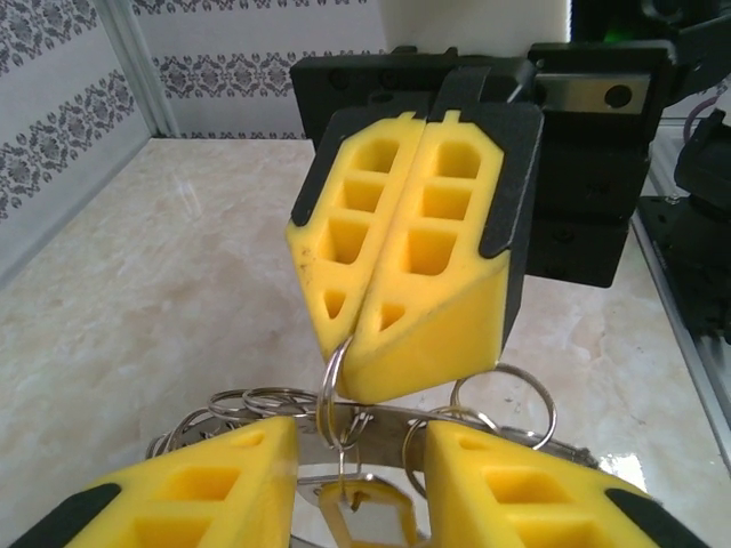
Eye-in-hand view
Query: Depth to the spot at pixel (361, 369), please. In cm, please.
Result: roughly 8.6 cm
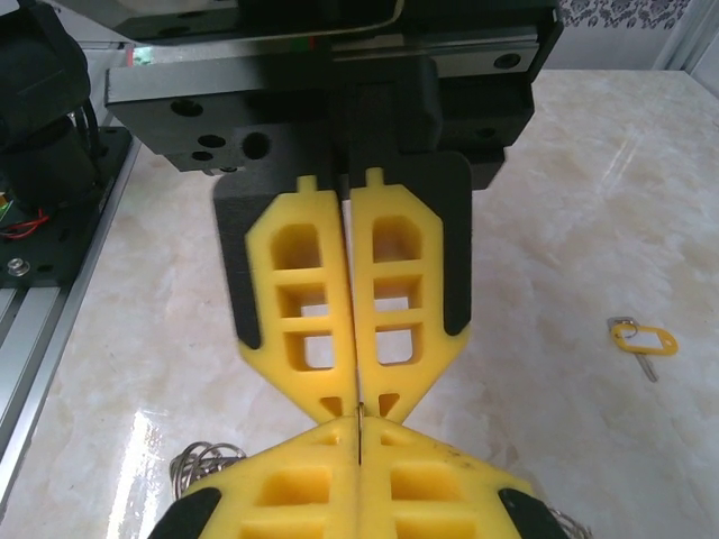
Query: Depth to the spot at pixel (467, 215), please. In cm, please.
Result: roughly 9.2 cm
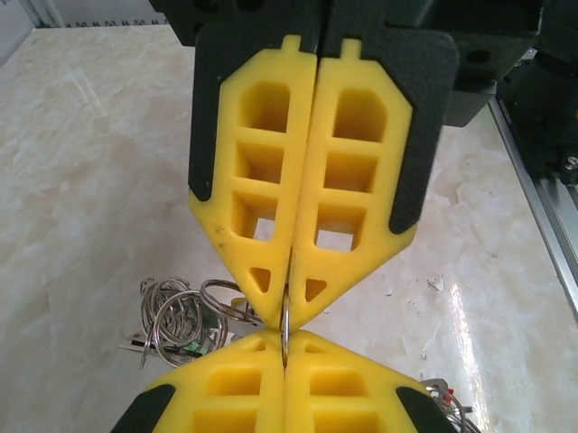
Query: Depth to the spot at pixel (548, 69), please. In cm, please.
Result: roughly 35.5 cm
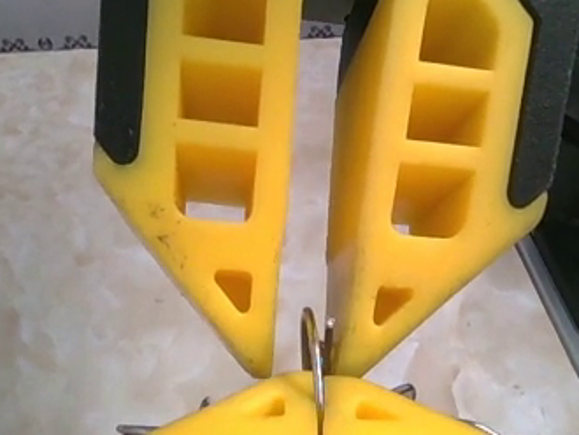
Query: Depth to the spot at pixel (451, 251), please. In cm, please.
Result: roughly 9.5 cm
